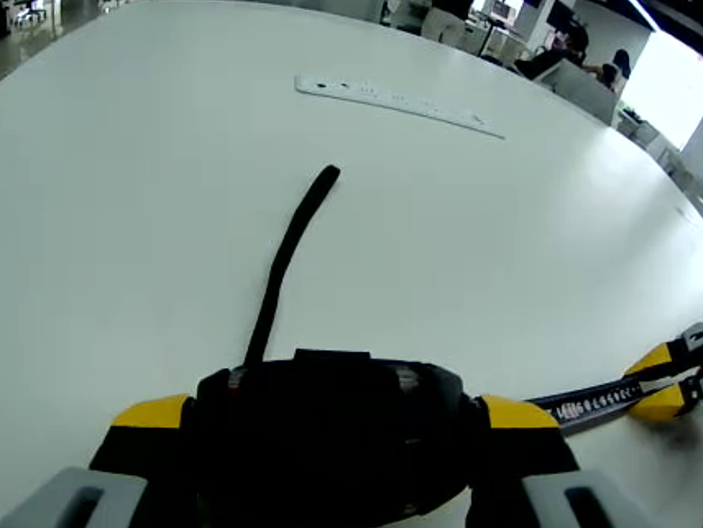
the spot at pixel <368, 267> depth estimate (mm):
215
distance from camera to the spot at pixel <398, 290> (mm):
210
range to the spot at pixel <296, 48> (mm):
467
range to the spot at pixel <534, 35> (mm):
2726
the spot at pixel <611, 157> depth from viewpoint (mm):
698
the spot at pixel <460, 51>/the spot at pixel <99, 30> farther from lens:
spot at pixel <460, 51>
